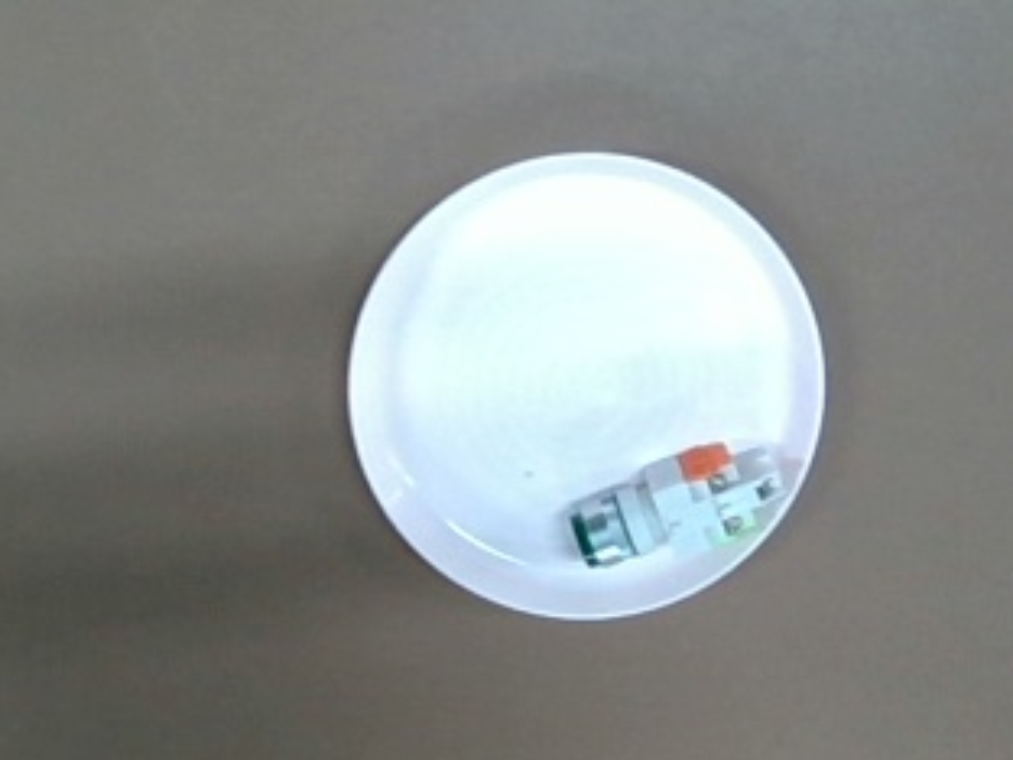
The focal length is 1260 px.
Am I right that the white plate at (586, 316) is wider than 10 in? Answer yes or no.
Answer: no
